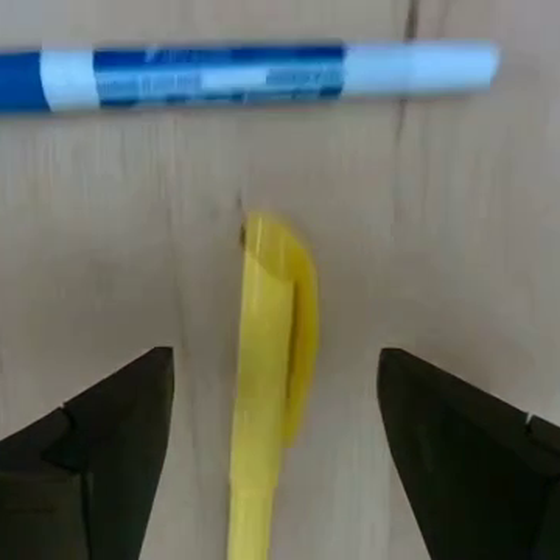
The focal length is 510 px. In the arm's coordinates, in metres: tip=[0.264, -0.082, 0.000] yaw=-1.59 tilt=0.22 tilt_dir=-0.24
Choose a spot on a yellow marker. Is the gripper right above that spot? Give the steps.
Yellow marker: pixel (273, 336)
Spot straight below the gripper: (267, 372)
Offset right in the image ≈ 0.001 m
Offset up in the image ≈ 0.009 m
Image right, in the arm's axes = (cos(yaw), sin(yaw)) = (cos(-1.59), sin(-1.59)) = (-0.019, -1.000)
Image up, in the arm's axes = (-sin(yaw), cos(yaw)) = (1.000, -0.019)
Move = offset right * image right + offset up * image up = 0.001 * (-0.019, -1.000) + 0.009 * (1.000, -0.019) = (0.009, -0.001) m
Goal = tip + move = (0.264, -0.082) + (0.009, -0.001) = (0.273, -0.083) m
Length of the move = sqrt(0.009^2 + (-0.001)^2) = 0.009 m
Lined up (within 0.02 m)? 0.009 < 0.02, so yes
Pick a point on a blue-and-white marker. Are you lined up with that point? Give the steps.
Blue-and-white marker: pixel (147, 78)
Spot straight below the gripper: (267, 372)
Offset right in the image ≈ -0.024 m
Offset up in the image ≈ 0.060 m
Image right, in the arm's axes = (cos(yaw), sin(yaw)) = (cos(-1.59), sin(-1.59)) = (-0.019, -1.000)
Image up, in the arm's axes = (-sin(yaw), cos(yaw)) = (1.000, -0.019)
Move = offset right * image right + offset up * image up = -0.024 * (-0.019, -1.000) + 0.060 * (1.000, -0.019) = (0.060, 0.023) m
Goal = tip + move = (0.264, -0.082) + (0.060, 0.023) = (0.324, -0.059) m
Length of the move = sqrt(0.060^2 + 0.023^2) = 0.064 m
Lined up (within 0.02 m)? 0.064 >= 0.02, so no
